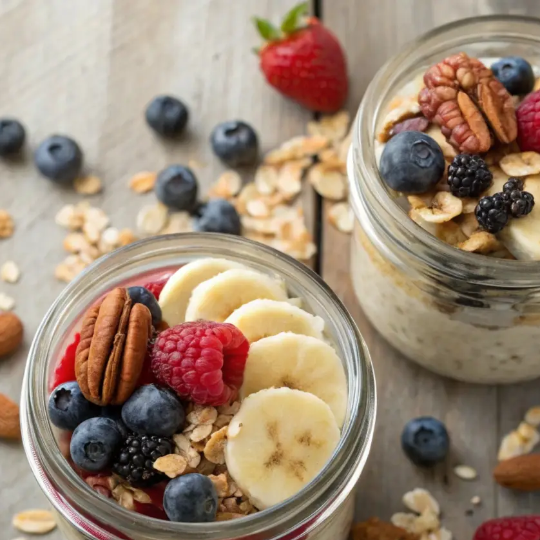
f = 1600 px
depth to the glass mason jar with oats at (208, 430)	42.0 centimetres
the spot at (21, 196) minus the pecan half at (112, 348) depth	12.6 centimetres
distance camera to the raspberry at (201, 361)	40.7 centimetres
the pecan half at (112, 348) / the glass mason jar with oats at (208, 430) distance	3.3 centimetres
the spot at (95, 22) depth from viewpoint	57.1 centimetres
